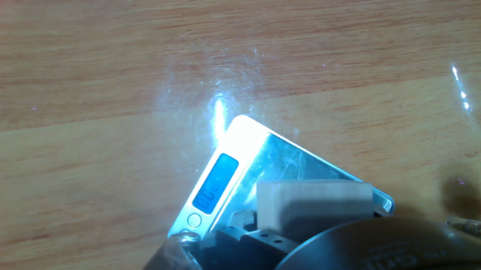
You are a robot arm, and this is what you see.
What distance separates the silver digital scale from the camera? approximately 24.1 cm
